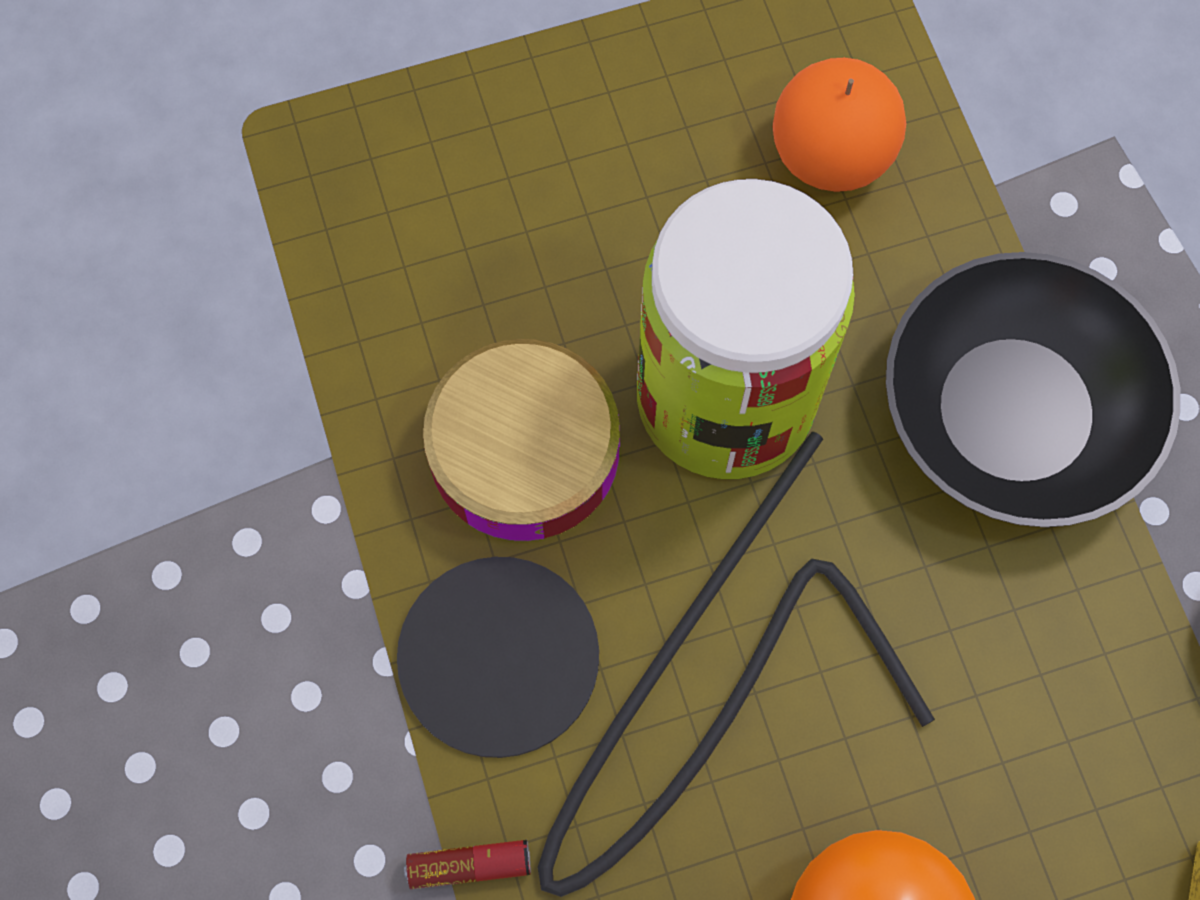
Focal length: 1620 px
Q: Is the bowl near (1033, 389) more distant from the camera than 370 millimeters?
A: yes
Q: Range to the jar near (741, 326)? Use millimeters. Roughly is fine. Number only.
A: 600
Q: what is distance of the battery near (467, 864) to the camera
Use millimeters. Roughly is fine. Number only.
A: 660
Q: In terms of depth, which comes first from the camera: point (1179, 227) or the coaster near (498, 657)?
A: coaster near (498, 657)
Q: Compute the depth of point (186, 568) in camera coordinates. Use millimeters. Roughly is fine. Number only.
A: 715
Q: Give the depth of point (460, 61) relative to the camera. Use millimeters. Roughly is fine. Number only.
A: 797
